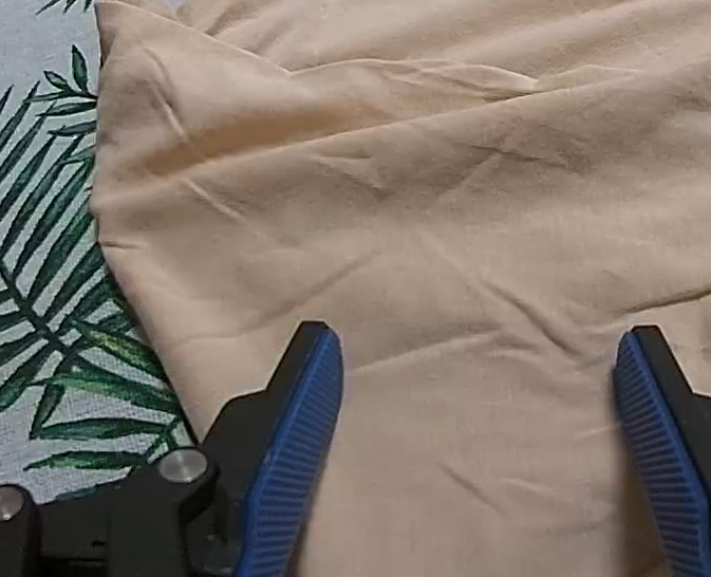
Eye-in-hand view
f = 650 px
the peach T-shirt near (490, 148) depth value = 5.6 in
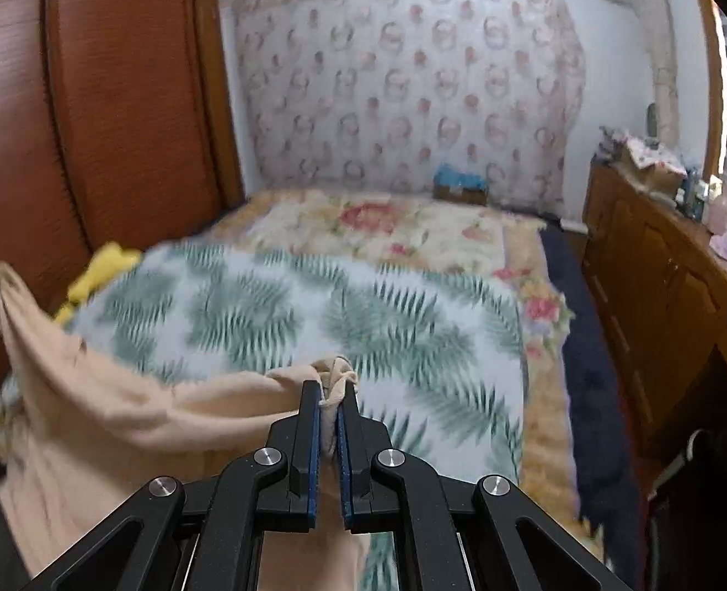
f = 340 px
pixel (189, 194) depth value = 50.4 in
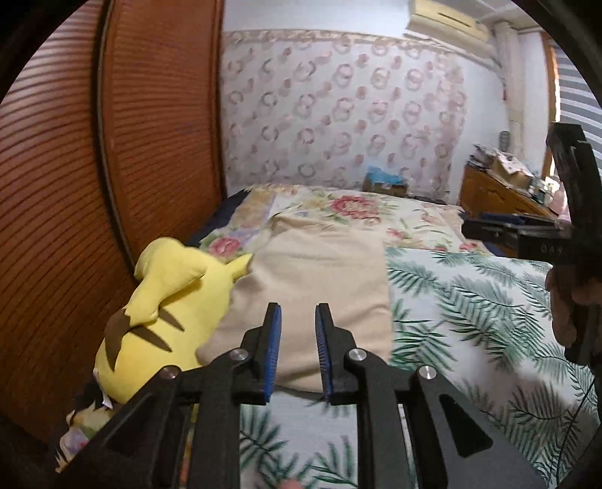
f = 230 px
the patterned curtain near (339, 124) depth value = 68.8 in
